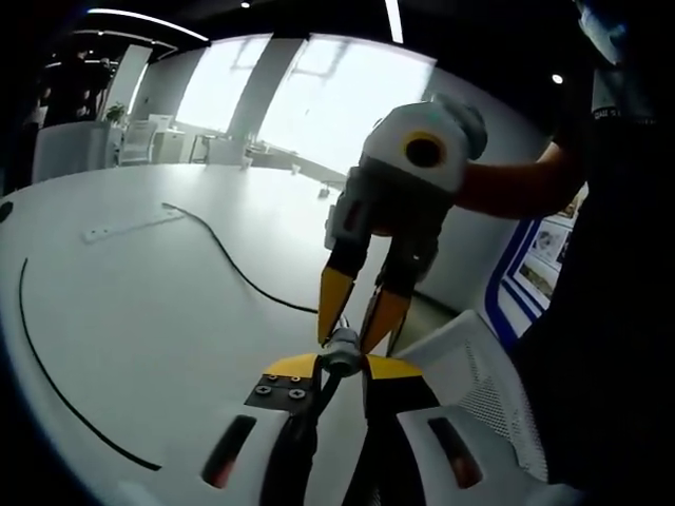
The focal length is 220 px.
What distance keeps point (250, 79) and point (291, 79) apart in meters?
0.75

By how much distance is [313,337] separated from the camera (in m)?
0.34

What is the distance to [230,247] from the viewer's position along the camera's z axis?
460 mm

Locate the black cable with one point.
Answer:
(322, 401)

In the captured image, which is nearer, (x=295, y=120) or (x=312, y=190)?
(x=312, y=190)

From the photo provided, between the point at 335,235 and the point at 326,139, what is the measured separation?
256.7cm

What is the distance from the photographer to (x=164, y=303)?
0.25m

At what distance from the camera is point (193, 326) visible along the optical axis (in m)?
0.24

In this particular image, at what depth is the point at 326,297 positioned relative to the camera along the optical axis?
13.6 centimetres

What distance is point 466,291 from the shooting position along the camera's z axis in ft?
7.16

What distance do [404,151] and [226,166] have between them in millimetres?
1456

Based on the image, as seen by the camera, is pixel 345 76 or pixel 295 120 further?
pixel 295 120

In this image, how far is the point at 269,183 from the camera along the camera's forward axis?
119.7 centimetres

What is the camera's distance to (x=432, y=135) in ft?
0.37

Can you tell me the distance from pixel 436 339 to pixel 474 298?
7.308 ft

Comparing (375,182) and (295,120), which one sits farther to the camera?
(295,120)

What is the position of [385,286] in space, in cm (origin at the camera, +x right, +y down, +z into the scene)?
(2.9, 2.0, 14.2)

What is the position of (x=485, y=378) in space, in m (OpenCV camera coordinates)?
(0.177, 0.150, 0.199)
